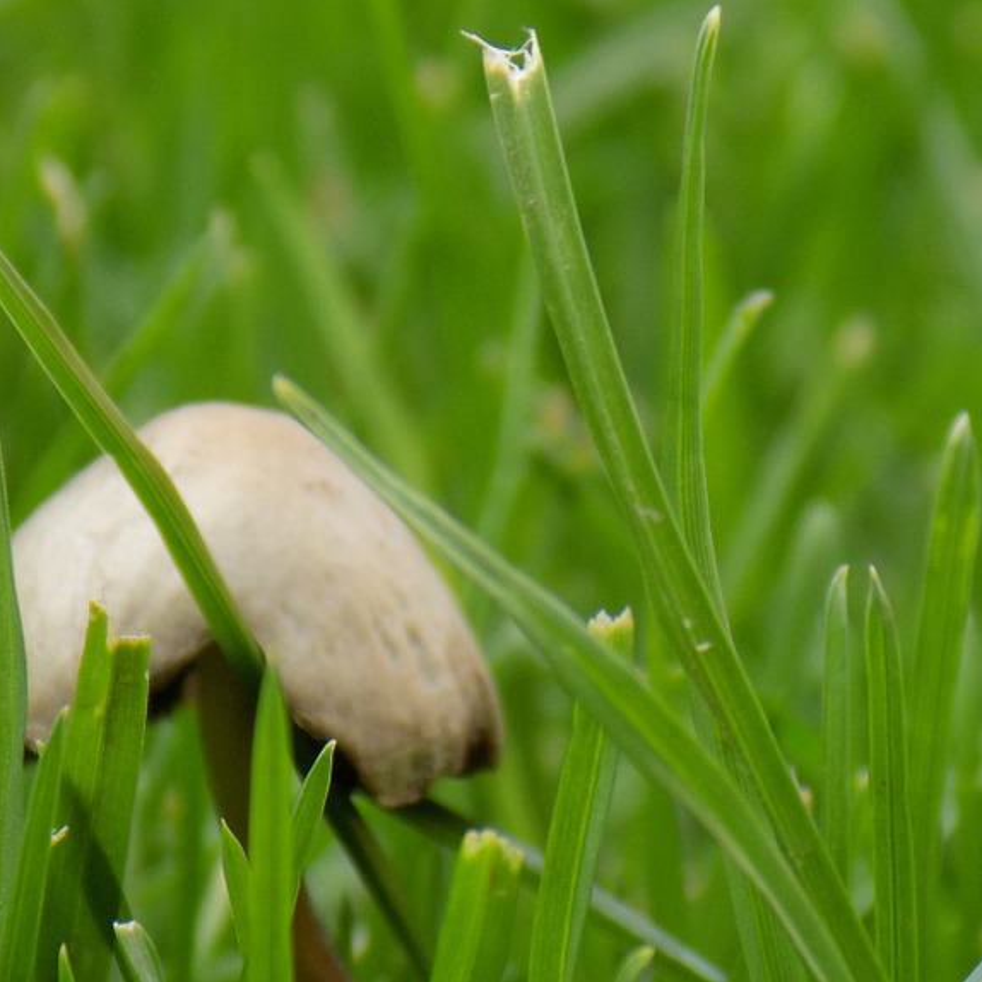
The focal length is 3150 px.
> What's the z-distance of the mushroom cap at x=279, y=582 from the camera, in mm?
132
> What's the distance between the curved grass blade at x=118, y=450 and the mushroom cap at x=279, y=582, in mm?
9
